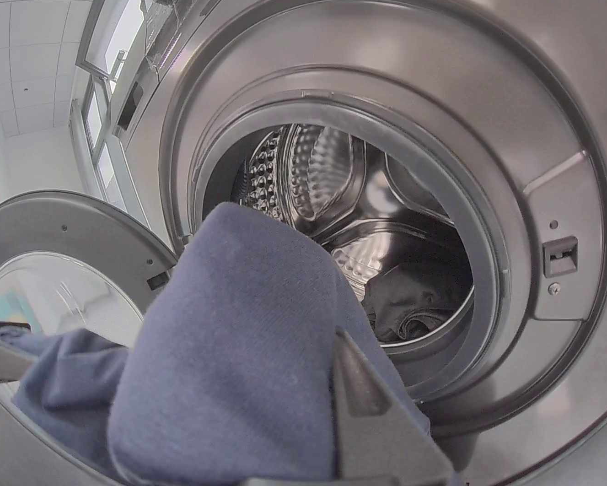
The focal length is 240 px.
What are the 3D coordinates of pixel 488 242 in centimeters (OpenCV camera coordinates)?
(10.5, 0.4, 11.6)

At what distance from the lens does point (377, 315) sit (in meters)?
0.33

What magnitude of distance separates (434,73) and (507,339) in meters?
0.18

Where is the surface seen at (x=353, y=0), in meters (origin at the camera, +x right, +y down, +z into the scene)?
(0.029, -0.135, 0.090)

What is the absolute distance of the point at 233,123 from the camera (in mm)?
177

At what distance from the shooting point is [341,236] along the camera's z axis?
52.3 cm

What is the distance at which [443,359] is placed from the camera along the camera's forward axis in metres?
0.20

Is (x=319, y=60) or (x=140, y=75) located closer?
(x=319, y=60)

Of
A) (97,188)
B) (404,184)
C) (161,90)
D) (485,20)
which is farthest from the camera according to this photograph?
(97,188)

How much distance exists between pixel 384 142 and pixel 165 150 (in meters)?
0.26

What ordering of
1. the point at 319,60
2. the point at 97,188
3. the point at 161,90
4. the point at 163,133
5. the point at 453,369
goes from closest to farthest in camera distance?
the point at 319,60
the point at 453,369
the point at 161,90
the point at 163,133
the point at 97,188

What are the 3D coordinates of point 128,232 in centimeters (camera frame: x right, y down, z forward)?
(-23.2, -0.6, 27.4)

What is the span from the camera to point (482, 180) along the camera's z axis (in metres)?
0.11

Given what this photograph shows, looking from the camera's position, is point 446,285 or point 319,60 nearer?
point 319,60

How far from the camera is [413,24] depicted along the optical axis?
0.08m

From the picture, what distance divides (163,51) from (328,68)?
0.655 feet

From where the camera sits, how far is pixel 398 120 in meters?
0.12

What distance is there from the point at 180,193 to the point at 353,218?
0.33 metres

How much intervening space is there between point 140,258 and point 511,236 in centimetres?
37.4

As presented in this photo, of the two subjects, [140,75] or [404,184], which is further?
[404,184]

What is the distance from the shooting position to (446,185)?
116 millimetres

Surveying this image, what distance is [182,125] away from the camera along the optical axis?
22.2cm

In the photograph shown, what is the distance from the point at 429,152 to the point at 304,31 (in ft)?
0.36
